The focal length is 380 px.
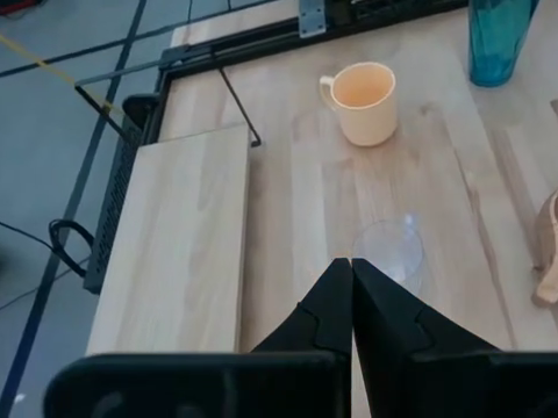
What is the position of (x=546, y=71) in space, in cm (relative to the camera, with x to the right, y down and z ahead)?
(38.9, -20.1, 50.8)

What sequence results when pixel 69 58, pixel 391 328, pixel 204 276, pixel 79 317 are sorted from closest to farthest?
pixel 391 328
pixel 204 276
pixel 79 317
pixel 69 58

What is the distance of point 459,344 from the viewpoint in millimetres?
57

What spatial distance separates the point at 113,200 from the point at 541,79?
688mm

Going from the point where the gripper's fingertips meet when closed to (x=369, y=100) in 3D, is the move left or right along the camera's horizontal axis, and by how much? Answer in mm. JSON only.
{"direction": "right", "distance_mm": 109}

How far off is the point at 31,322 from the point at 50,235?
0.482 m

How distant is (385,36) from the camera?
0.656 metres

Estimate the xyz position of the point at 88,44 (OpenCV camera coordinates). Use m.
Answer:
(-1.382, -1.205, 2.901)

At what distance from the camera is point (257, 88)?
69.1cm

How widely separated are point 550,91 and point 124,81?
254.2cm

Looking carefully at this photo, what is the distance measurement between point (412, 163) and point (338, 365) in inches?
20.03

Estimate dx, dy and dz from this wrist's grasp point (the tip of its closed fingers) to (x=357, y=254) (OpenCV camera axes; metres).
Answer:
(0.078, 0.037, 0.356)

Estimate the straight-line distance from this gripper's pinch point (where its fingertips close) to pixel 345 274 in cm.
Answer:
1.7

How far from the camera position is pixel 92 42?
9.524ft

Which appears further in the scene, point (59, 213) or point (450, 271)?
point (59, 213)

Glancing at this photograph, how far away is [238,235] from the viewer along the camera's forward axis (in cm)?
48.6

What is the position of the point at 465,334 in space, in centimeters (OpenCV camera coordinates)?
(3.2, 2.1, 6.0)

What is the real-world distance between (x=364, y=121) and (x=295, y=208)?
152 millimetres

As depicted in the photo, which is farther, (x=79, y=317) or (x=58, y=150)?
(x=58, y=150)

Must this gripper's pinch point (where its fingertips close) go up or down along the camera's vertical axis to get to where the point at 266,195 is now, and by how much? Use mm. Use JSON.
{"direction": "up", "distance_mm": 40}

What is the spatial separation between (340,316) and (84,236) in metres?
1.892

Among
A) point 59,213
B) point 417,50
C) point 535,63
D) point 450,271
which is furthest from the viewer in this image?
point 59,213

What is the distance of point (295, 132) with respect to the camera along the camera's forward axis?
0.607m

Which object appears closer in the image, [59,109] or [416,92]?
[416,92]

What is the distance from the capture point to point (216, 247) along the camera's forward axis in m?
0.486

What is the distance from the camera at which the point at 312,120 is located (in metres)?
0.609

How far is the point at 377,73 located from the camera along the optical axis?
1.646ft
